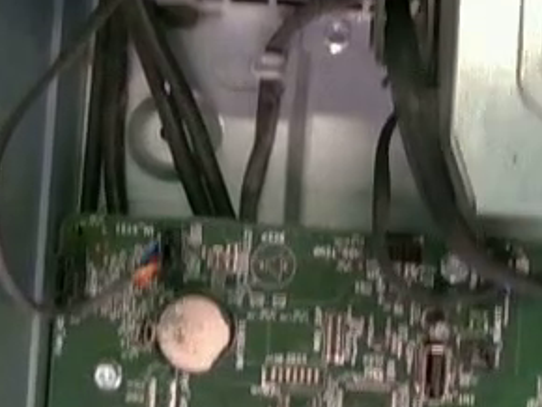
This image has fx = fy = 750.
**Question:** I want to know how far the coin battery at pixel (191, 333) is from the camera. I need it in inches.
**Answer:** roughly 8.1 in

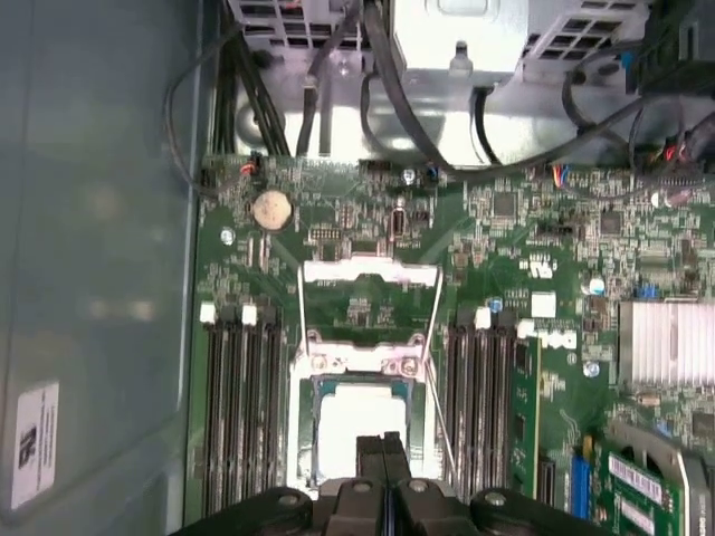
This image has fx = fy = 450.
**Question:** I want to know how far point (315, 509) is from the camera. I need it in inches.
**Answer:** roughly 4.0 in

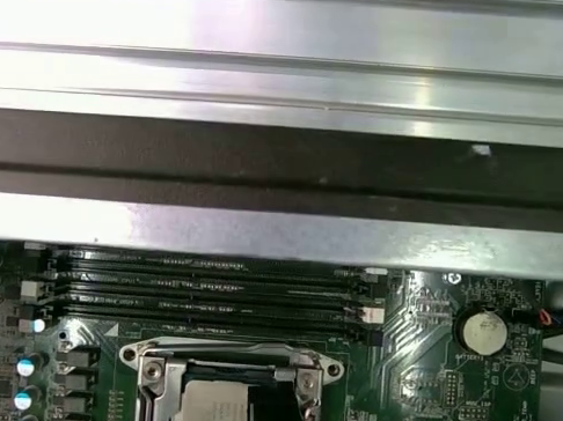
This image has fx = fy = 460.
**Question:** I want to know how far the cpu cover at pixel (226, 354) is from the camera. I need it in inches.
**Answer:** roughly 8.1 in

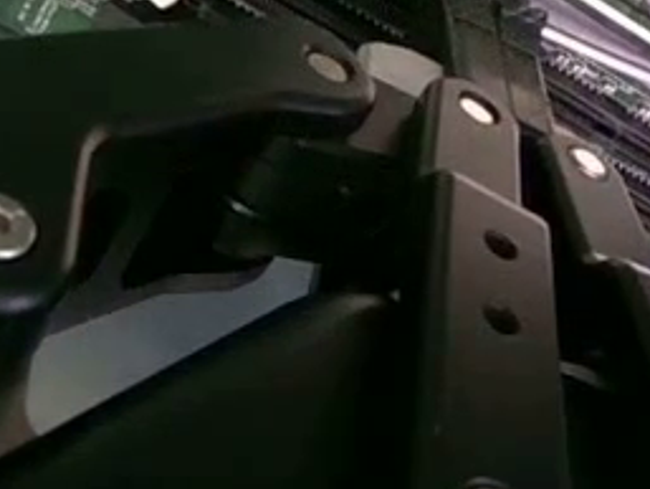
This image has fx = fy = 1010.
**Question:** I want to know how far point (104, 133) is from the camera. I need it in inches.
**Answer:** roughly 3.4 in

